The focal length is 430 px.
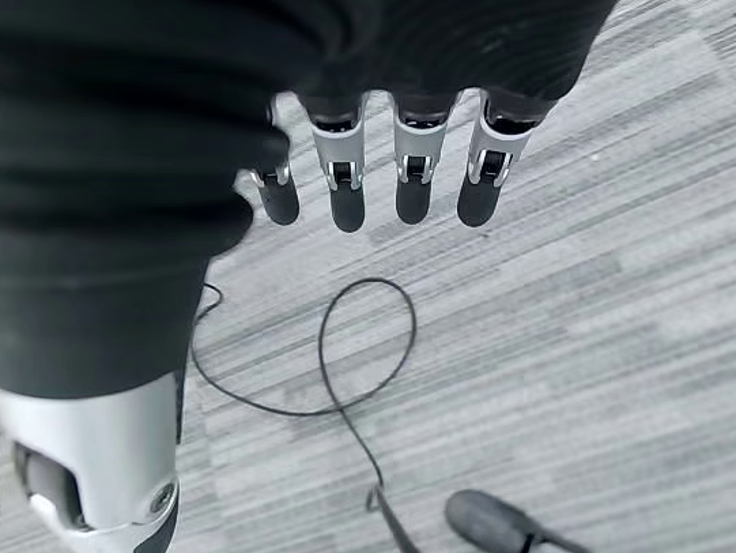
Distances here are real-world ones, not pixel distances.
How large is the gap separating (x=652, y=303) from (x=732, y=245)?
0.11 meters

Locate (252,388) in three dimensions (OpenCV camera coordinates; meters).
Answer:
(-0.189, 0.184, 0.672)

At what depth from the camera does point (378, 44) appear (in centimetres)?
7.5

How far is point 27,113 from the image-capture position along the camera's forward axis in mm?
39

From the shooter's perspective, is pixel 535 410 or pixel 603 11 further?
pixel 535 410

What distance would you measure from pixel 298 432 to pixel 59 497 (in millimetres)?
609

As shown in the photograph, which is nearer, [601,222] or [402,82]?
[402,82]

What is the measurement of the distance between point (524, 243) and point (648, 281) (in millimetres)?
148

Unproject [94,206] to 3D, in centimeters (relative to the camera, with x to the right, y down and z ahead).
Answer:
(-2.9, -0.7, 4.4)

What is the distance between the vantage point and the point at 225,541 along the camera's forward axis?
61.1 cm

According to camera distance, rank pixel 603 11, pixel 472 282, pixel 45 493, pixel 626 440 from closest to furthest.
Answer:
pixel 45 493, pixel 603 11, pixel 626 440, pixel 472 282

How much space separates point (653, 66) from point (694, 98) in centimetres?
7.1

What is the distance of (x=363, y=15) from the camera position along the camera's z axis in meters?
0.07

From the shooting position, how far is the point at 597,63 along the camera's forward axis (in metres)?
0.66

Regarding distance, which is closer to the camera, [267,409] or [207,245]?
[207,245]

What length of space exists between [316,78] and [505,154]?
0.311ft

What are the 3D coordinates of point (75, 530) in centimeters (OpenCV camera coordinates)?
(-5.2, 4.5, 6.9)

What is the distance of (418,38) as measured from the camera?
7.5 centimetres

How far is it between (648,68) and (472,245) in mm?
324

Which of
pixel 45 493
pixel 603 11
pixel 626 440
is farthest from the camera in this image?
pixel 626 440

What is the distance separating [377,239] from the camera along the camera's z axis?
2.247 ft

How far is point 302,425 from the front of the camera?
632 mm

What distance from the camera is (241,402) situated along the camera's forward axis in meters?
0.67
